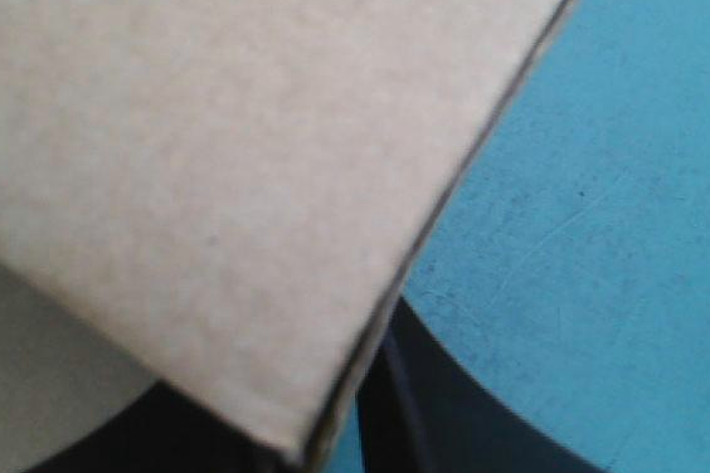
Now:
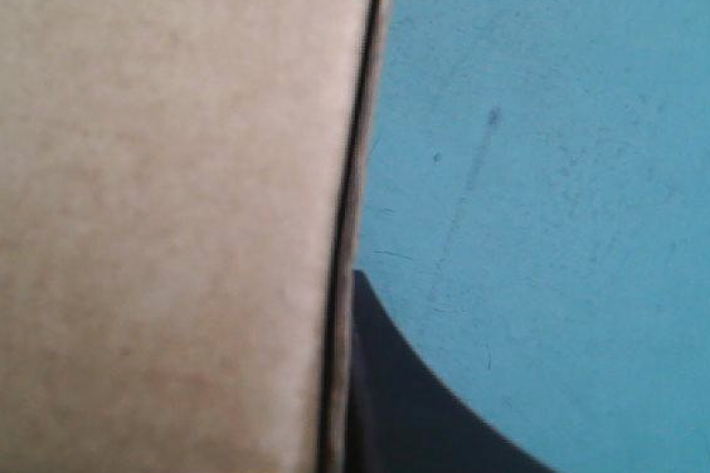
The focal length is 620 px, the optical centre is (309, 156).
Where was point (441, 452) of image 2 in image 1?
on the gripper
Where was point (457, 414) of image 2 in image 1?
on the gripper
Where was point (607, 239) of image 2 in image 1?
out of view
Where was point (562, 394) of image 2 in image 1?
out of view
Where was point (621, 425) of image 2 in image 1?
out of view
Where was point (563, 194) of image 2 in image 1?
out of view
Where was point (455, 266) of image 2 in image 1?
out of view
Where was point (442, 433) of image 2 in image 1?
on the gripper
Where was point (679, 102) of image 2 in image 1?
out of view
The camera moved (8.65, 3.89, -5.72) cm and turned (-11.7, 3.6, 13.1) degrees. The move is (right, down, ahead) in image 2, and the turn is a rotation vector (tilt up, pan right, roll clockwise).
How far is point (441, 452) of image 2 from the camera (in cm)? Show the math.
Match in image 1: it moves with the camera, so can't triangulate
Depth by eye: about 6.6 cm
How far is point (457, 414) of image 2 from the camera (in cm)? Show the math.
Match in image 1: it moves with the camera, so can't triangulate
Depth by eye: about 7.6 cm
